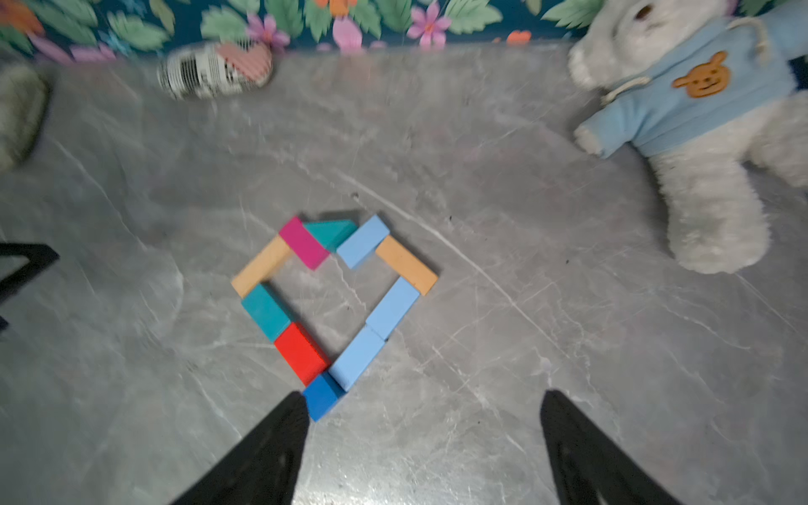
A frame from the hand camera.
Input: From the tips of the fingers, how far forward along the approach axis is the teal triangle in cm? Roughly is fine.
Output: It's 23 cm.
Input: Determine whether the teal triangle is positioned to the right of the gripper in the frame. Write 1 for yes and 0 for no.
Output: 0
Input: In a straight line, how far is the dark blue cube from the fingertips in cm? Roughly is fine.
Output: Looks like 23 cm.
